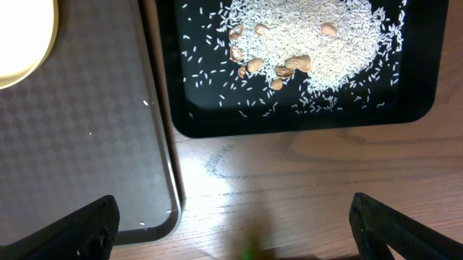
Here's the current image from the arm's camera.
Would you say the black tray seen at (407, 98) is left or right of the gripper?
right
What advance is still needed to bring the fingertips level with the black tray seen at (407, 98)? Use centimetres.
18.9cm
